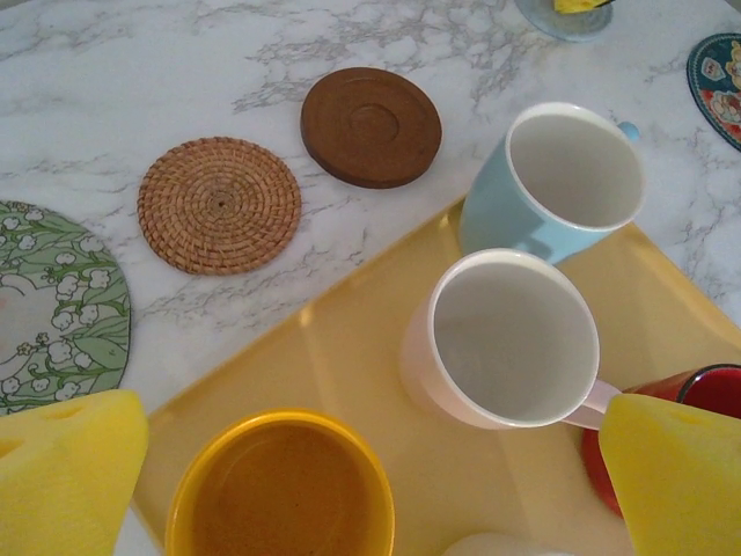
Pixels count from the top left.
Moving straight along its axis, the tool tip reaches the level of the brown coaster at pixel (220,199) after 22 cm.
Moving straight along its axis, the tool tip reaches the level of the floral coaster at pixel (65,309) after 15 cm.
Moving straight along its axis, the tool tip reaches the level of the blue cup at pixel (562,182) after 22 cm.
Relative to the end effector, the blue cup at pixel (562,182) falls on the right.
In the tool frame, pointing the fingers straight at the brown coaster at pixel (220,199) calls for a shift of 11 cm to the left and 3 cm down.
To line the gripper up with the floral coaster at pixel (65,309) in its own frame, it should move 18 cm to the left and 8 cm down.
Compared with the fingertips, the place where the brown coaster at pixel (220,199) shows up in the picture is higher.
